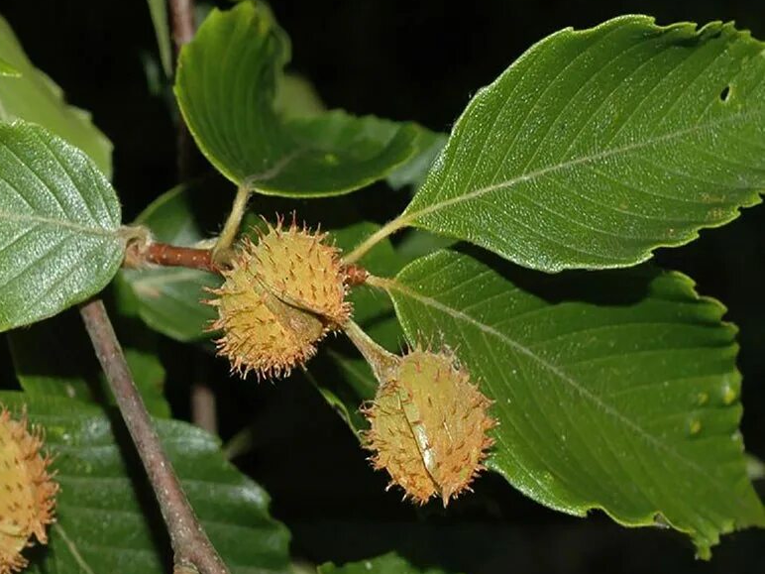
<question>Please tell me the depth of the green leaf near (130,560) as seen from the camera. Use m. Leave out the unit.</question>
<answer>0.336</answer>
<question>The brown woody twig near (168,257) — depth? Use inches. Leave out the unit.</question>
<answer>11.8</answer>
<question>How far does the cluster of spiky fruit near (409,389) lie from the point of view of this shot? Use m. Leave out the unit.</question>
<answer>0.280</answer>
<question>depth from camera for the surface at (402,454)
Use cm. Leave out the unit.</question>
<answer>27.9</answer>
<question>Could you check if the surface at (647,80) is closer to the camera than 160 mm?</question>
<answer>No.</answer>
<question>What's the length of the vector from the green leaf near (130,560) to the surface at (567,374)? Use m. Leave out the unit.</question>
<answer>0.074</answer>
